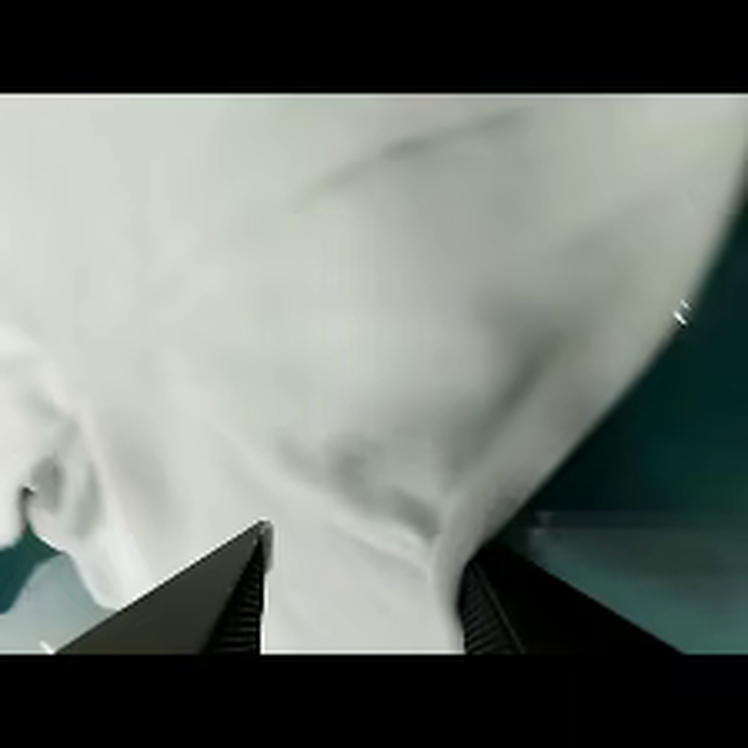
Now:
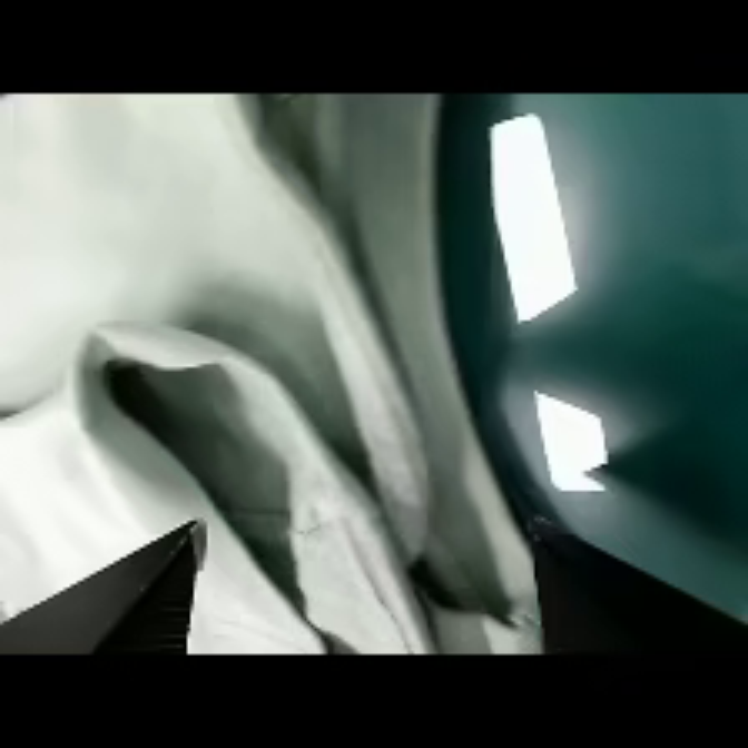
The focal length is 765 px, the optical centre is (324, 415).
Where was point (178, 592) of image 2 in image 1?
on the gripper
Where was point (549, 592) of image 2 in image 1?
on the gripper
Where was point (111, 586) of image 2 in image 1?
on the gripper
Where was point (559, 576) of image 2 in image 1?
on the gripper
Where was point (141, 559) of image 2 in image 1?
on the gripper
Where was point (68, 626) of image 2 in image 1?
on the gripper
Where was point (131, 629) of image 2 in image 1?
on the gripper
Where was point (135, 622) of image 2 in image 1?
on the gripper
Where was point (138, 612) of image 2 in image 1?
on the gripper
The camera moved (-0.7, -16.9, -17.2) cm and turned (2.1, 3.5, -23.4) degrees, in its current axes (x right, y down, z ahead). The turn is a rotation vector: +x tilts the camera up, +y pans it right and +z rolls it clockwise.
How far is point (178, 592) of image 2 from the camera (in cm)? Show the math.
Match in image 1: it moves with the camera, so can't triangulate
Depth by eye ≈ 17.8 cm
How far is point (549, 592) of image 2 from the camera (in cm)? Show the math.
Match in image 1: it moves with the camera, so can't triangulate
Depth by eye ≈ 17.8 cm
